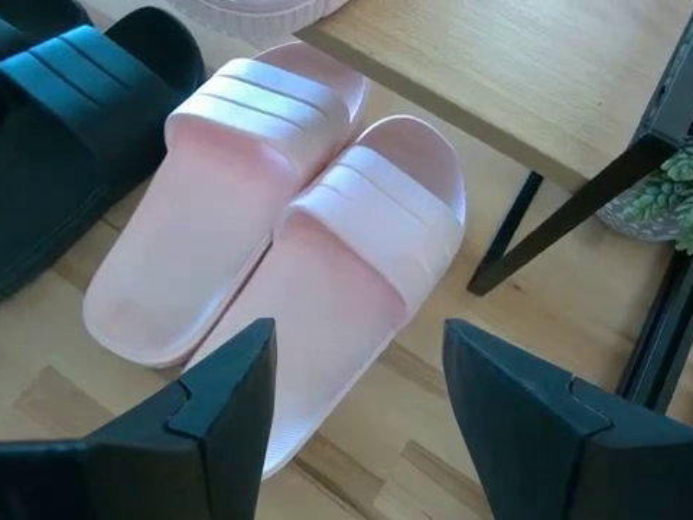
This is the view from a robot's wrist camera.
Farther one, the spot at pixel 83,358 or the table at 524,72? spot at pixel 83,358
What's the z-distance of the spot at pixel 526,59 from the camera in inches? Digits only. 7.6
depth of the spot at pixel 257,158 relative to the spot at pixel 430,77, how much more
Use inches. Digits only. 3.8
